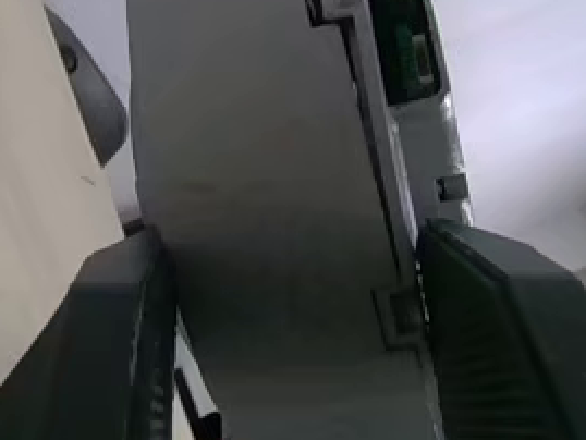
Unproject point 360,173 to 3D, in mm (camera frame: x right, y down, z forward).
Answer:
(7, -5, 95)

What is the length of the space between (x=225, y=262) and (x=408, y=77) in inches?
1.42

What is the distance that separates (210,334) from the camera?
0.325 ft

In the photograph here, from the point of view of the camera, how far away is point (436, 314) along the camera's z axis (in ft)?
0.306

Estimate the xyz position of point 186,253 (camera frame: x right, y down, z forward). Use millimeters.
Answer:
(-12, 4, 97)

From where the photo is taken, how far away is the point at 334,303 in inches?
3.82

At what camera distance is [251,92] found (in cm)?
9.9

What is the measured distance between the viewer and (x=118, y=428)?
67 millimetres

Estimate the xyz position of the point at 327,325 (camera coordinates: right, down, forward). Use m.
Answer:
(0.004, 0.012, 0.098)

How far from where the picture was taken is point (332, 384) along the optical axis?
101mm

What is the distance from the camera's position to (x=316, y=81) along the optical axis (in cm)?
9.8

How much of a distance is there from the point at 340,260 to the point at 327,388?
0.054ft

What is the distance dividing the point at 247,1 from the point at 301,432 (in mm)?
53

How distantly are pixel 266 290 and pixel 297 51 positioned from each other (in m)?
0.028

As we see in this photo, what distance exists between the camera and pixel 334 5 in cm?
10.1

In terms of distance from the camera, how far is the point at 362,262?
0.314ft
